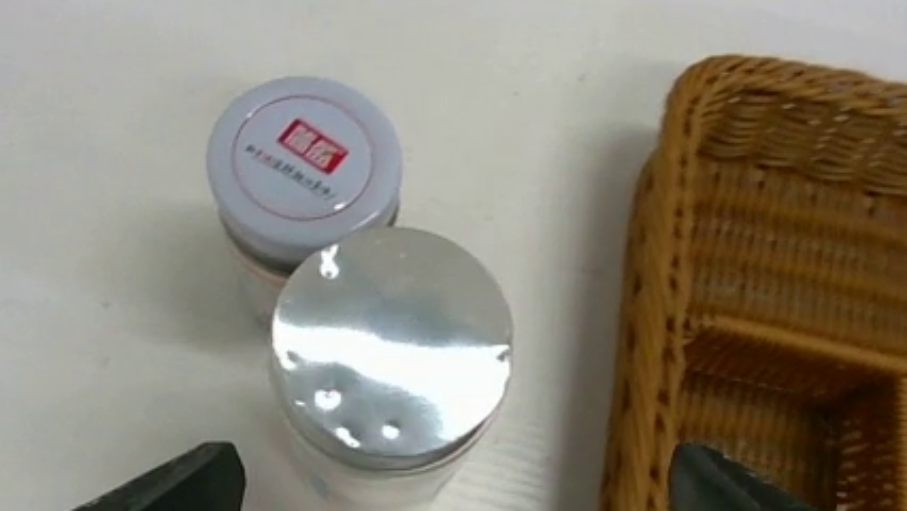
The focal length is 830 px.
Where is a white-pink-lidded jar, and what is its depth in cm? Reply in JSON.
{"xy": [303, 156], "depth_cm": 26.3}
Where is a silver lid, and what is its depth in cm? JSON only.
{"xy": [392, 326], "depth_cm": 19.5}
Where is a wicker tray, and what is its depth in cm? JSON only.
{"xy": [899, 290], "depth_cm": 38.5}
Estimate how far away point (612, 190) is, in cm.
38.6
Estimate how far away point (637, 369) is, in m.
0.300
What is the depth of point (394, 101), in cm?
38.1
